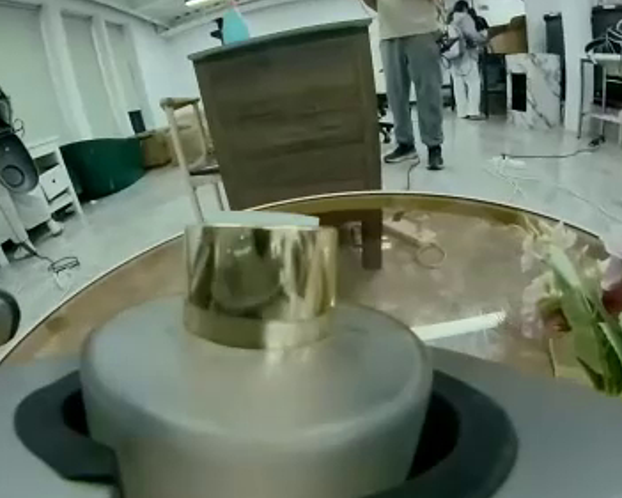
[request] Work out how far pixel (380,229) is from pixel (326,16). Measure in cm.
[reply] ~553.4cm
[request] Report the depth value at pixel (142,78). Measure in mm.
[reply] ~3390mm
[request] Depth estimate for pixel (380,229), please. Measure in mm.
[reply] ~358mm
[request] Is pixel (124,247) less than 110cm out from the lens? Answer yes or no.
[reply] no
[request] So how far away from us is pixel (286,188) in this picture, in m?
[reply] ~0.755m
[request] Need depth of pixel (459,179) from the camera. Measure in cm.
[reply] ~149.3cm
